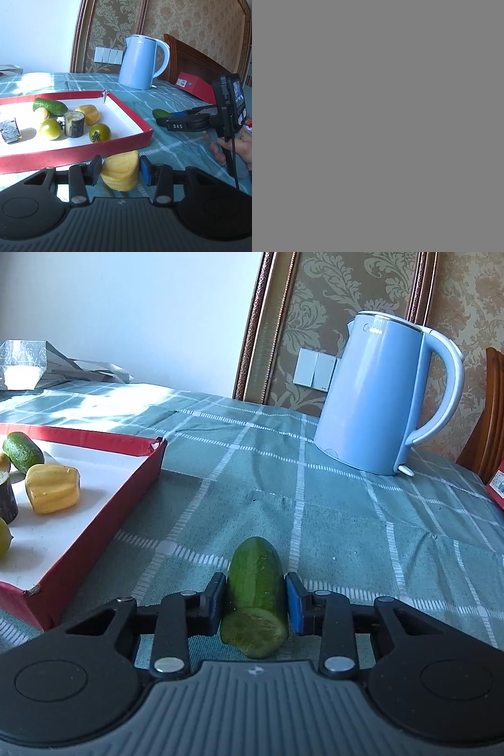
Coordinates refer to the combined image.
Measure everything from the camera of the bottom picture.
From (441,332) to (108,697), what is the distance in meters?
0.882

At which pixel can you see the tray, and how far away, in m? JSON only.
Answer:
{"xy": [101, 530], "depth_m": 0.165}

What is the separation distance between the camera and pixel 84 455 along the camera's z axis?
26.2cm

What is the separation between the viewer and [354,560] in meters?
0.220

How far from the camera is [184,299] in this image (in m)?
0.599

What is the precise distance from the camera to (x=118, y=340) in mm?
687

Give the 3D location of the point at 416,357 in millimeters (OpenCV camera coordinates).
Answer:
(223, -202, 314)

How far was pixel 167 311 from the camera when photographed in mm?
623

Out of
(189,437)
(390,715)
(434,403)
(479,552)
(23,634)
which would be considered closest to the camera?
(390,715)

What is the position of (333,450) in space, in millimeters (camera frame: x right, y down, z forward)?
(118, -78, 408)

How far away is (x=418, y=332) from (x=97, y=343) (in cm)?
85.0

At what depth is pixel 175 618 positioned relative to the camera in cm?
7.7

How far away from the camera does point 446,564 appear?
0.232 meters

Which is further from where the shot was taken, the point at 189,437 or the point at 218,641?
the point at 189,437

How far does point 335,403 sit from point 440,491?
220mm

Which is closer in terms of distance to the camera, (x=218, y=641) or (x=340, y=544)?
(x=218, y=641)

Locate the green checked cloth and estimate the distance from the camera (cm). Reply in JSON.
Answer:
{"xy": [336, 504], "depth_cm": 29.0}

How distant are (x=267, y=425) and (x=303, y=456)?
118 millimetres

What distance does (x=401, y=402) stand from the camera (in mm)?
346
